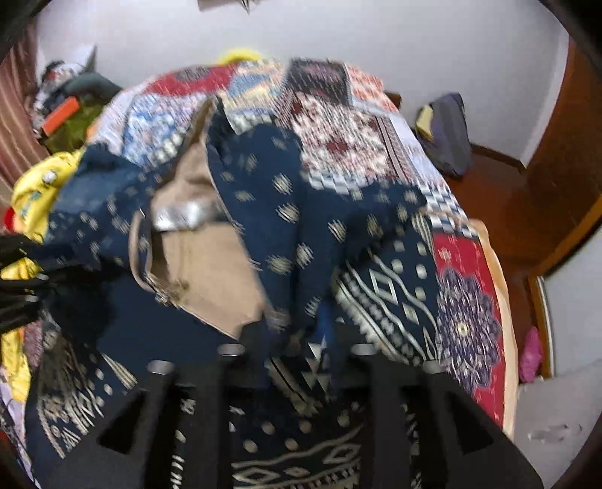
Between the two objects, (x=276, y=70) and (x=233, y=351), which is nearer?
(x=233, y=351)

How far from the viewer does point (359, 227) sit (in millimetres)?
147

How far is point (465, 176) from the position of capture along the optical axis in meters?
1.039

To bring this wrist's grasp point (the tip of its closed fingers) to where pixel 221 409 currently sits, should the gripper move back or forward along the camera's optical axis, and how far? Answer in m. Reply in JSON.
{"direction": "back", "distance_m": 0.079}

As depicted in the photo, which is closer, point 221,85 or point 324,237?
point 324,237

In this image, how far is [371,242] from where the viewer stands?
0.517ft

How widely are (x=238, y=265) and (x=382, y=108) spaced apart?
482 mm

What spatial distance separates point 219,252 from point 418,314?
13.7 cm

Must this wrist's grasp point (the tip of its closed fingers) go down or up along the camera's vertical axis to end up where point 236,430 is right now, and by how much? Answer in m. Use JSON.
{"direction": "down", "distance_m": 0.087}

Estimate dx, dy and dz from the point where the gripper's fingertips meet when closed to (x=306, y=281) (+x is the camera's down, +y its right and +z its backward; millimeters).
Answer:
(-18, 6, 2)

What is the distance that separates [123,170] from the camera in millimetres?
368

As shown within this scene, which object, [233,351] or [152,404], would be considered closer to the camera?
[152,404]

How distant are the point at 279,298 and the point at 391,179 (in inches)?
10.15

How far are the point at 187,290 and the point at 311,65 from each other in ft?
1.862

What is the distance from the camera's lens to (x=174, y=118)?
40.6 centimetres

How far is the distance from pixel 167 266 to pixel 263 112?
0.308 meters

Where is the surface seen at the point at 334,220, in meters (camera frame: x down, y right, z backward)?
(-0.017, 0.025, -0.139)

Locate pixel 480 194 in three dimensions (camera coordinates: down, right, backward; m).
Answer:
(-0.304, 1.057, -0.970)

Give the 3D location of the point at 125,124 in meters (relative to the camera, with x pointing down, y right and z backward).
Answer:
(-0.284, -0.387, -0.370)

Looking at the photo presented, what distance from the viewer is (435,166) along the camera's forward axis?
101.9 centimetres

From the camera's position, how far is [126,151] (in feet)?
1.260

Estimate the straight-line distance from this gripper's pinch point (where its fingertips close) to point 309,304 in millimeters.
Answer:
11

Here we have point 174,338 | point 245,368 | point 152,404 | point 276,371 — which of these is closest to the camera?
point 152,404

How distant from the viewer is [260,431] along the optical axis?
0.118m

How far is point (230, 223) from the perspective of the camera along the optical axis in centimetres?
15.9

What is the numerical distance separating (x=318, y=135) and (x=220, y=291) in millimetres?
318

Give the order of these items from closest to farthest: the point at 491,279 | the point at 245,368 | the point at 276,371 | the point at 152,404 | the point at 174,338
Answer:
the point at 152,404
the point at 245,368
the point at 276,371
the point at 174,338
the point at 491,279
